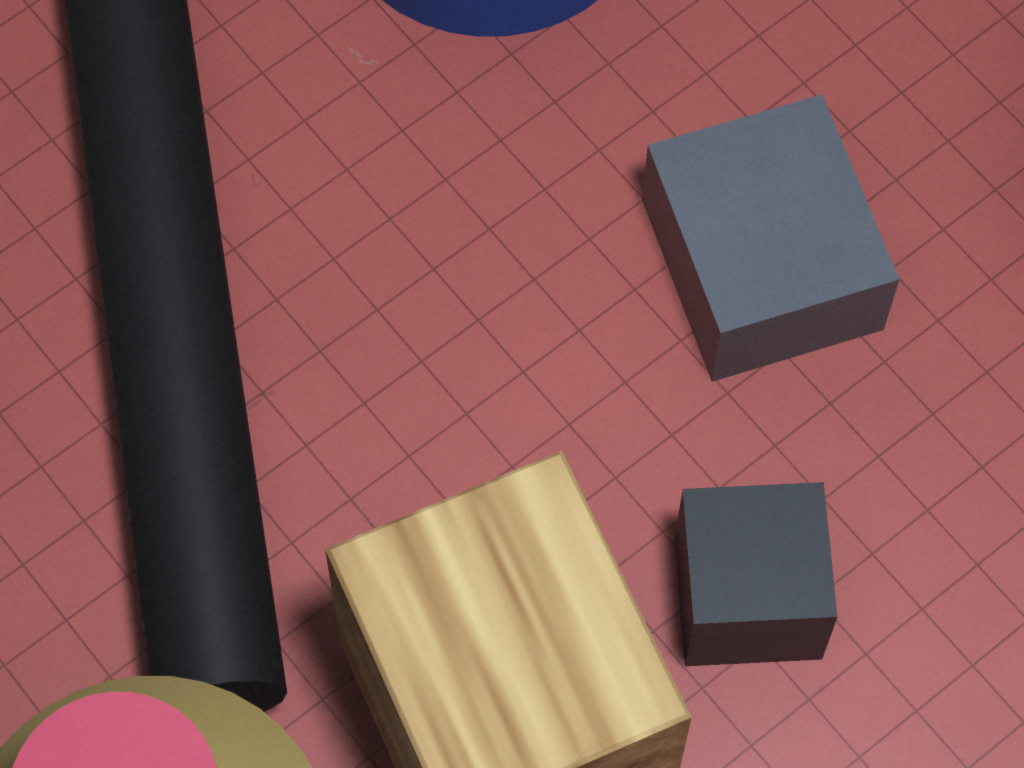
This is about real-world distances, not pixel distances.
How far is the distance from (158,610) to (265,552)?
0.025m

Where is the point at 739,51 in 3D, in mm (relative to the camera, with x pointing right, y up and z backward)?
(48, 70, -595)

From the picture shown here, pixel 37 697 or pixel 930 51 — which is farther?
pixel 930 51

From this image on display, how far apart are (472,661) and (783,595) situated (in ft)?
0.222

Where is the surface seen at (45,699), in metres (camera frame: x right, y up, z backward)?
(-0.089, -0.060, -0.539)

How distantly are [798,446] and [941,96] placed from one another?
0.085m

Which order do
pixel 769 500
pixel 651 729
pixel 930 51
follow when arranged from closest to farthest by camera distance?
1. pixel 651 729
2. pixel 769 500
3. pixel 930 51

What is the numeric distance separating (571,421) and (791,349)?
4.6cm

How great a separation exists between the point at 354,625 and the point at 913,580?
0.118m

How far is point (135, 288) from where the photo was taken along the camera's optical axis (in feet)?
1.791

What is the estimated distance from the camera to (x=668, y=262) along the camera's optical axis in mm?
573

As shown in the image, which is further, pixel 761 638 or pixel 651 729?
pixel 761 638

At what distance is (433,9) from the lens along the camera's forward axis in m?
0.589

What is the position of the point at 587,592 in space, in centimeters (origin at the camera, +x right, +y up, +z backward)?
(1.3, -3.6, -48.9)

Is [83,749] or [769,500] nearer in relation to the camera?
[83,749]

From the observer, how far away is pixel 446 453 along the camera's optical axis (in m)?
0.559

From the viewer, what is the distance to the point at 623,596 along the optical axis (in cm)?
48.9

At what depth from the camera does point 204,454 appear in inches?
20.95

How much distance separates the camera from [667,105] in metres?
0.590

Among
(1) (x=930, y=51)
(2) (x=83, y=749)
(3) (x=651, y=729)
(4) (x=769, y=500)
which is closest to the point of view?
(2) (x=83, y=749)

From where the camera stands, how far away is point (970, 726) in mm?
538

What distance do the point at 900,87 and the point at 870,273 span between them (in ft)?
0.198

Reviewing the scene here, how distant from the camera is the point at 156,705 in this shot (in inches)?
16.01
